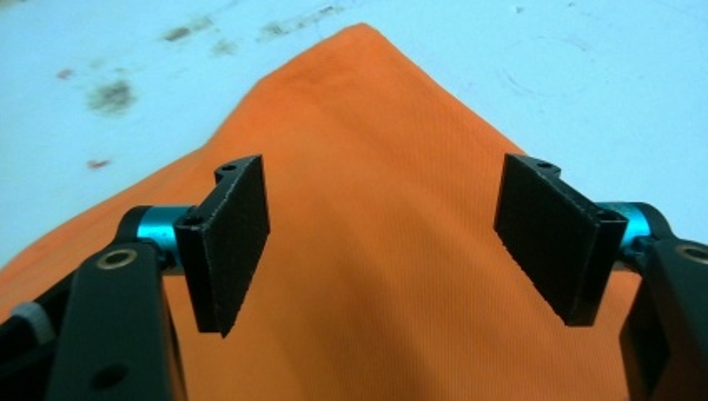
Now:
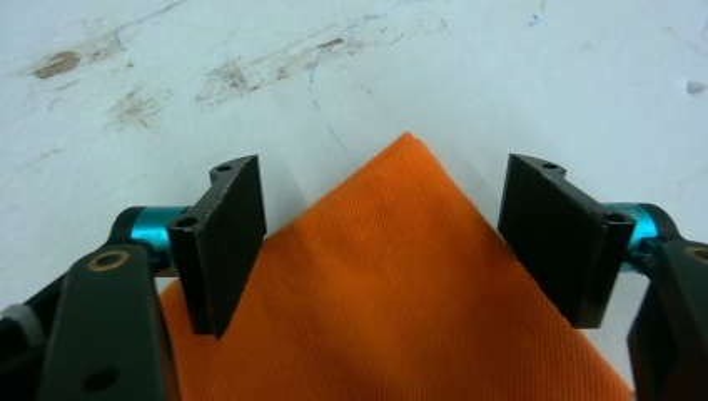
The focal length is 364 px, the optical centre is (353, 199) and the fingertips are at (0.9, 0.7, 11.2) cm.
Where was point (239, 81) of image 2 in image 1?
[278, 30]
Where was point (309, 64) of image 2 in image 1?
[316, 19]
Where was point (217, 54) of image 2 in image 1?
[265, 20]
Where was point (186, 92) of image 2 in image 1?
[250, 38]
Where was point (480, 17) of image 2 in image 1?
out of view
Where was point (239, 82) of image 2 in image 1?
[278, 31]
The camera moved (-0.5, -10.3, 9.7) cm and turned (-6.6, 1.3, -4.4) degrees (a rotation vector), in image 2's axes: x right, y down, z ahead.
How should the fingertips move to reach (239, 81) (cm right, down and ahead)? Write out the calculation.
Same point in image 1: (278, 30)
Lens distortion: small
With the camera's turn undone = (278, 30) rotated by (6.6, -1.3, 4.4) degrees = (280, -31)
Parallax in y = -31 - 81 = -112 px
Pixels from centre = -31 - 199 = -230 px
Depth = (focal length × move down - pixels from centre × move ahead) / parallax = (364 × (-10.3) - (-230) × 9.7) / (-112) = (-3749.2 - (-2231)) / (-112) = -1518.2 / (-112) = 13.6 cm
Right of the camera = (x - centre x) × depth / focal length = (239 - 353) × 13.6 / 364 = -4.3 cm
Down from the camera = (y - centre y) × depth / focal length = (81 - 199) × 13.6 / 364 = -4.4 cm
Offset = (right, down, depth) - fingertips = (-4.3, -4.4, 13.6) - (0.9, 0.7, 11.2) = (-5.2, -5.1, 2.4) cm
Between the fingers? no
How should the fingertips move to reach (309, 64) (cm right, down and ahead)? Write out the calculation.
Same point in image 1: (316, 19)
Lens distortion: small
With the camera's turn undone = (316, 19) rotated by (6.6, -1.3, 4.4) degrees = (321, -40)
Parallax in y = -40 - 64 = -104 px
Pixels from centre = -40 - 199 = -239 px
Depth = (focal length × move down - pixels from centre × move ahead) / parallax = (364 × (-10.3) - (-239) × 9.7) / (-104) = (-3749.2 - (-2318.3)) / (-104) = -1430.9 / (-104) = 13.8 cm
Right of the camera = (x - centre x) × depth / focal length = (309 - 353) × 13.8 / 364 = -1.7 cm
Down from the camera = (y - centre y) × depth / focal length = (64 - 199) × 13.8 / 364 = -5.1 cm
Offset = (right, down, depth) - fingertips = (-1.7, -5.1, 13.8) - (0.9, 0.7, 11.2) = (-2.6, -5.8, 2.6) cm
Between the fingers? no
